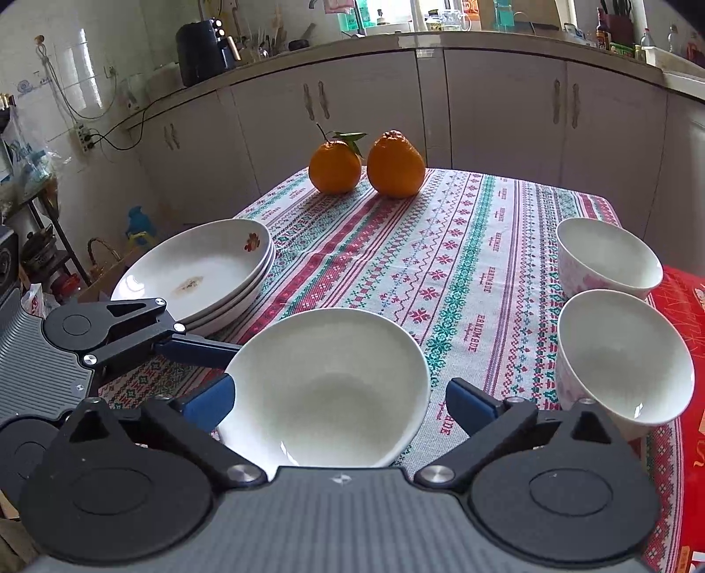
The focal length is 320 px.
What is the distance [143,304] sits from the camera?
17.9 centimetres

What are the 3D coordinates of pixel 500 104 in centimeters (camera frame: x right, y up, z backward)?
(47.9, 59.6, -77.3)

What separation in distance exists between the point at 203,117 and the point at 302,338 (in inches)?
56.79

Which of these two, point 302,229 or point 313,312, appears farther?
point 302,229

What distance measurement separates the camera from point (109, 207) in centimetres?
141.8

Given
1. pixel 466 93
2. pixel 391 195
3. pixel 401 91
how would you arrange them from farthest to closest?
pixel 401 91
pixel 466 93
pixel 391 195

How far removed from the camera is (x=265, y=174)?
4.276 feet

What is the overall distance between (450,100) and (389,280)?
0.854 m

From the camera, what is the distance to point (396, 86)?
2.847 feet

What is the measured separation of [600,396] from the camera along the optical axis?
0.168 metres

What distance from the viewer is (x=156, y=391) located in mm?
239

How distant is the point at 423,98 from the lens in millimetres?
863

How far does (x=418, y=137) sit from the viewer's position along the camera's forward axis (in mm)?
962

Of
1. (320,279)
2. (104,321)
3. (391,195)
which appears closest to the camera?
(104,321)

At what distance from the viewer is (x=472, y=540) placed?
0.123 ft

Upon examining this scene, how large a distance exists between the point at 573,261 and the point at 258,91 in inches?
48.87

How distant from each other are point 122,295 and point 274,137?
1087mm

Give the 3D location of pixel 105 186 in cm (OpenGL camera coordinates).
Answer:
(-128.0, 63.2, -136.5)

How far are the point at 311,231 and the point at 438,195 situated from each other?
18.3cm

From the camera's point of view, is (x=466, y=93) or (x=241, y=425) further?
(x=466, y=93)

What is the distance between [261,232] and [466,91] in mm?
868

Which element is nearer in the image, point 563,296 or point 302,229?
point 563,296

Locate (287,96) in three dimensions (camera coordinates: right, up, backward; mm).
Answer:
(-198, 752, -1020)
